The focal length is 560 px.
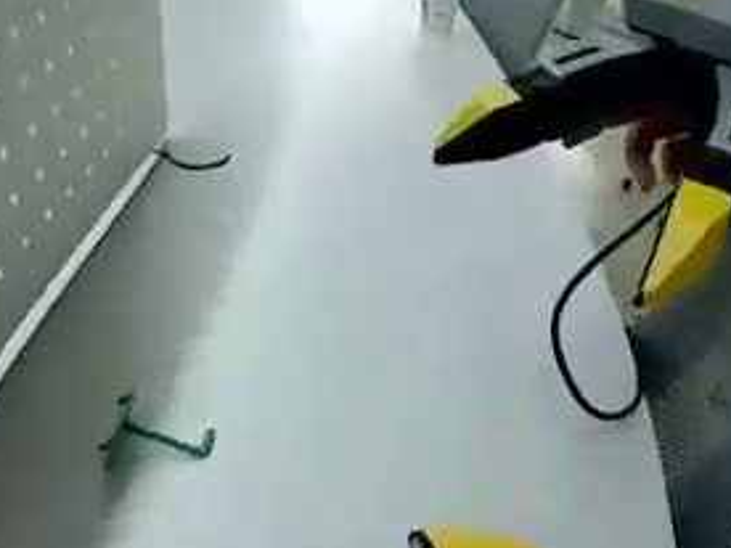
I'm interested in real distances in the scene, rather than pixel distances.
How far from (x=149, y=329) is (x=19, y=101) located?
13.7 centimetres

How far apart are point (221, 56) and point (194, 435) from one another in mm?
545

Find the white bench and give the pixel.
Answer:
[388, 244]

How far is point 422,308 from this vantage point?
13.06 inches

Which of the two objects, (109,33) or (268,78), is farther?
(268,78)

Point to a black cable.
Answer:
(557, 337)

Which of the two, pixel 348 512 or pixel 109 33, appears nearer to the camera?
pixel 348 512

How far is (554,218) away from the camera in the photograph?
44.6 cm

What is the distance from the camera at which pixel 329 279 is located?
0.338m

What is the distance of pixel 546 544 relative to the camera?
0.225m

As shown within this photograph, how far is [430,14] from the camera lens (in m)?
0.856

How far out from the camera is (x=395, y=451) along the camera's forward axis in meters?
0.251

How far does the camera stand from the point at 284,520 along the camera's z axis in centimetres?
21.3

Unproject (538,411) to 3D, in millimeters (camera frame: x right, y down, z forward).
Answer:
(96, 70, 285)

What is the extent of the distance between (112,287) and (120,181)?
0.095 meters

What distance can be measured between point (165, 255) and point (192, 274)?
0.084ft

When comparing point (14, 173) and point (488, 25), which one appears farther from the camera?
point (488, 25)

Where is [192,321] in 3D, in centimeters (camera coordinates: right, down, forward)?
(-9.3, 2.6, 29.0)

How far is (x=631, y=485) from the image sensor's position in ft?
0.839
